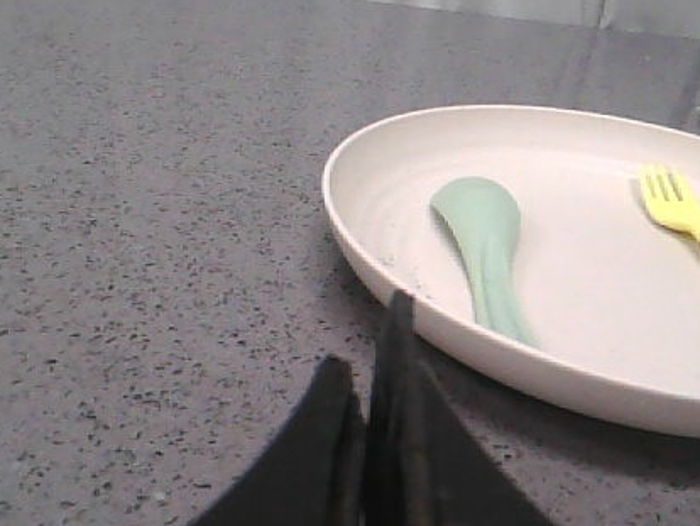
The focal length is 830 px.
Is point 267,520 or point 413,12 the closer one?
point 267,520

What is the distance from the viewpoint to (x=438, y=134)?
37.7 cm

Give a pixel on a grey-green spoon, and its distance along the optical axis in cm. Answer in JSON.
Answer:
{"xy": [482, 244], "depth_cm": 30.7}

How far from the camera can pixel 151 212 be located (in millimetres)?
330

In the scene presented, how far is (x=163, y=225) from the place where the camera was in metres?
0.322

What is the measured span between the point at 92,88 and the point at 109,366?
252 mm

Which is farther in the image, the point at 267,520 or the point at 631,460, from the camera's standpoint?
the point at 631,460

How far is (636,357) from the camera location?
10.64 inches

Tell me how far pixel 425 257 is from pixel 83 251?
0.408ft

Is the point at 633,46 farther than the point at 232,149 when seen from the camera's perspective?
Yes

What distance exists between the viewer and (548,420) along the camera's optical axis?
0.240 meters

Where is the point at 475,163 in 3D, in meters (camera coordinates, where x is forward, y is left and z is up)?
(0.380, -0.058, 0.046)

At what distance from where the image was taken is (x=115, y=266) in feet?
0.958

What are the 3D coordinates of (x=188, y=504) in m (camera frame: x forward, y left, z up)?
(0.201, 0.038, -0.057)

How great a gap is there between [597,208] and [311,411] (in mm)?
293

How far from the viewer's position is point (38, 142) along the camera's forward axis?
1.245 ft

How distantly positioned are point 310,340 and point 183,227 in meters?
0.088

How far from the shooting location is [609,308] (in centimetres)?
29.5
